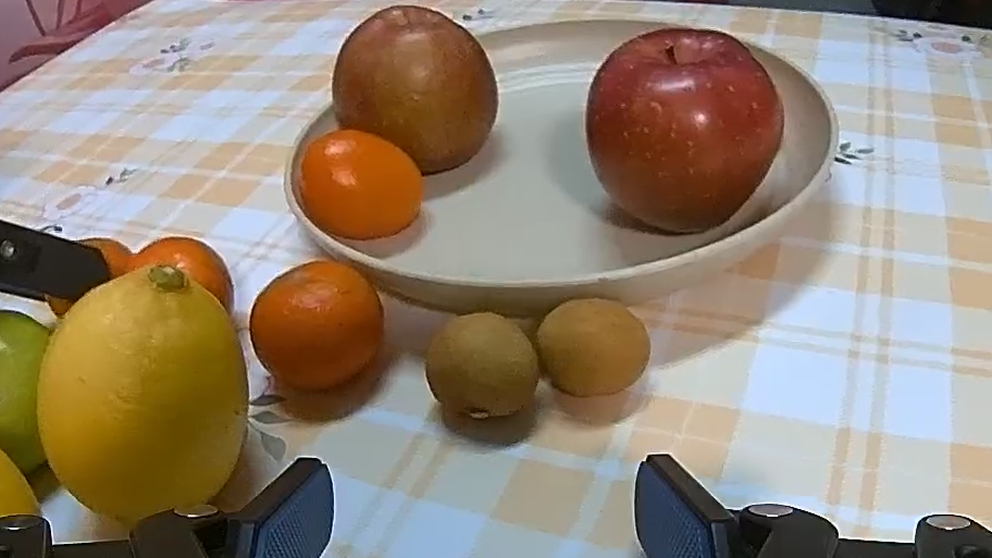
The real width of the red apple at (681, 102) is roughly 2.3 in.
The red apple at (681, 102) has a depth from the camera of 8.6 in.
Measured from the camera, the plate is 10.7 in away.
